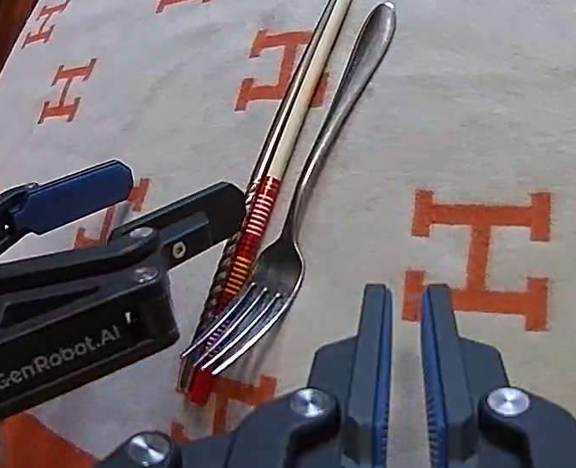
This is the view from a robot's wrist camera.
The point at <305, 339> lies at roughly 17.6 cm from the camera.
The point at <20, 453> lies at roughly 23.7 cm from the camera.
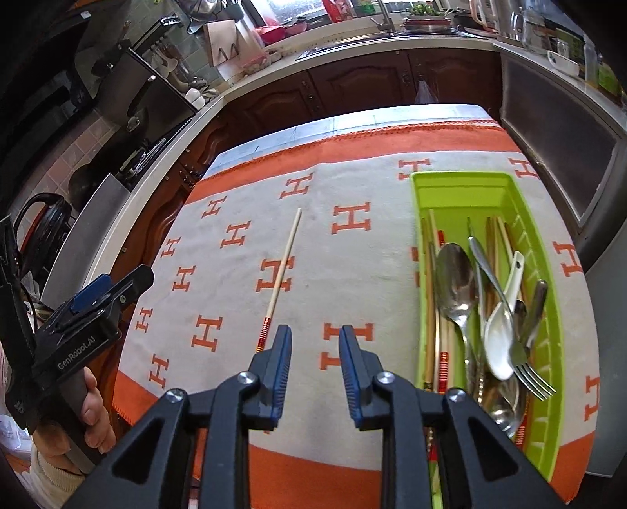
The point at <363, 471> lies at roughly 13.8 cm from the camera.
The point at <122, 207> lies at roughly 44.1 cm from the camera.
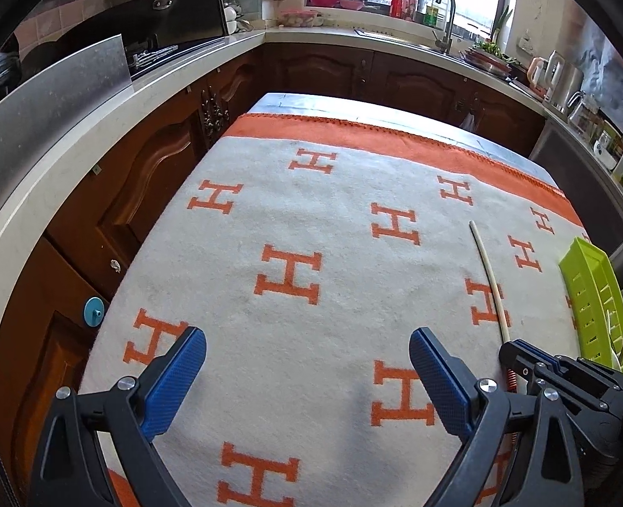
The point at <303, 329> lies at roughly 16.7 cm from the camera.
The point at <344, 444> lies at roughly 12.2 cm from the camera.
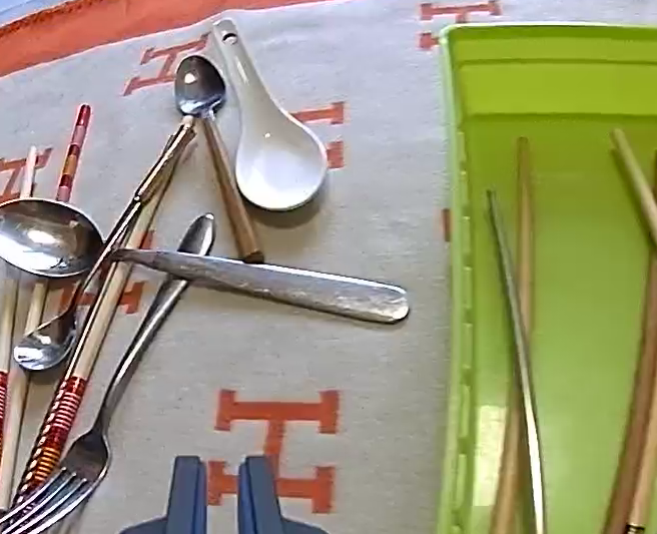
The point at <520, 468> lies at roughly 18.2 cm from the camera.
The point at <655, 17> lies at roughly 29.3 cm from the camera.
